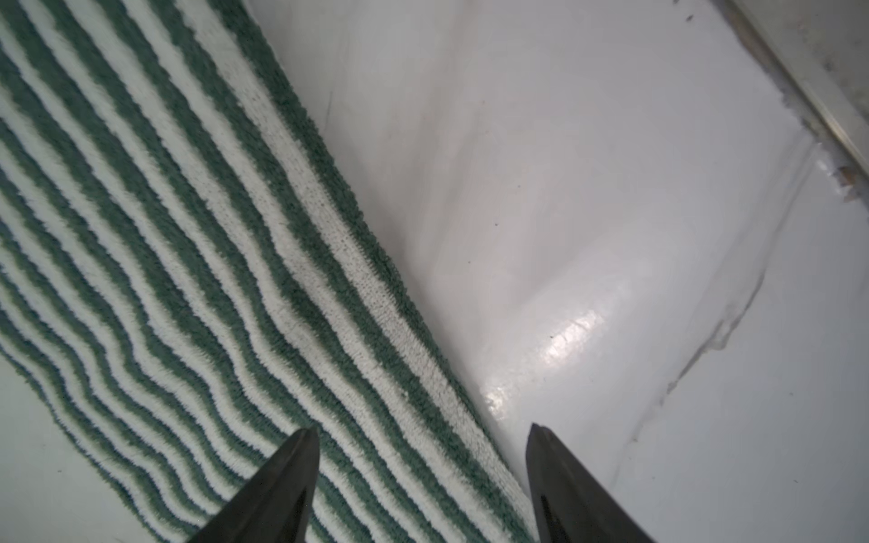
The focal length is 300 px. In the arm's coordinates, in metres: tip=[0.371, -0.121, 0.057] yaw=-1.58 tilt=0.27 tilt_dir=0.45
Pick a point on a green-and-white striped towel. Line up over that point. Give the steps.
Green-and-white striped towel: pixel (209, 317)
Where the gripper would land: (439, 374)
Error right in the picture ≈ -0.101 m
Error up in the picture ≈ 0.022 m
Picture right, in the arm's axes = (cos(yaw), sin(yaw)) = (cos(-1.58), sin(-1.58)) = (-0.009, -1.000)
Picture up, in the arm's axes = (-sin(yaw), cos(yaw)) = (1.000, -0.009)
Move = error right * picture right + error up * picture up = -0.101 * (-0.009, -1.000) + 0.022 * (1.000, -0.009) = (0.023, 0.101) m
Goal = tip + move = (0.371, -0.121) + (0.023, 0.101) = (0.394, -0.020) m
Distance to move = sqrt(0.023^2 + 0.101^2) = 0.104 m
Lined up before the move (within 0.02 m)? 0.104 >= 0.02, so no
